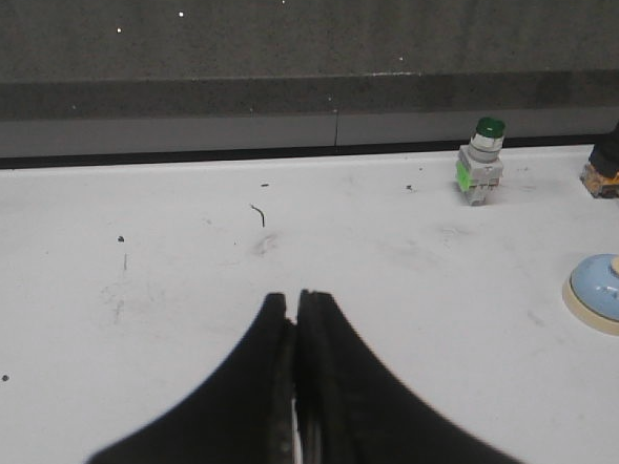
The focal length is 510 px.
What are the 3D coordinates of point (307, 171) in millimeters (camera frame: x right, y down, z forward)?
(-2, -63, 533)

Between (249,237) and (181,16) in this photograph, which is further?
(181,16)

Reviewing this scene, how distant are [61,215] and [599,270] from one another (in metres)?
0.45

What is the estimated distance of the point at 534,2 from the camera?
2.093ft

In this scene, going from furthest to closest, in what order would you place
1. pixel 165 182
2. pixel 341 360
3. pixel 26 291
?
pixel 165 182, pixel 26 291, pixel 341 360

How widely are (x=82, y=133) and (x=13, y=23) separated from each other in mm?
168

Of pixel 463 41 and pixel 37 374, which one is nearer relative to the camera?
pixel 37 374

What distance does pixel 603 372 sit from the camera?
0.37 m

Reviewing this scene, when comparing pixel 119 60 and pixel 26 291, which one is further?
pixel 119 60

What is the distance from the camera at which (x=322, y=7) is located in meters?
0.61

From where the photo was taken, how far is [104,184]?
0.51m

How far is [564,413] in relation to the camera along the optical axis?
1.143 ft

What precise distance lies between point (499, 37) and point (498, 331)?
33.6cm

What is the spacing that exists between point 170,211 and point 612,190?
0.42m

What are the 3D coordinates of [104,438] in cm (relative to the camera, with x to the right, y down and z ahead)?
(-12.8, 12.8, 32.7)

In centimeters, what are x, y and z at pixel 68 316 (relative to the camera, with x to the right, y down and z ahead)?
(-18.1, 6.4, 39.1)

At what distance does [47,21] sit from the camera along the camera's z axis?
0.56m

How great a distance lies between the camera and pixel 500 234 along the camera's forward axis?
472 mm

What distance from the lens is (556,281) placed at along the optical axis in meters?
0.43

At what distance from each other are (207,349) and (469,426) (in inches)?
7.24

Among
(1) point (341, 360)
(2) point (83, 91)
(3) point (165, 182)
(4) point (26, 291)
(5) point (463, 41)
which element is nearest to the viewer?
(1) point (341, 360)

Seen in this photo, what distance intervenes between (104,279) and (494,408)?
12.06 inches

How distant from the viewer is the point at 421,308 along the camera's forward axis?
409 mm
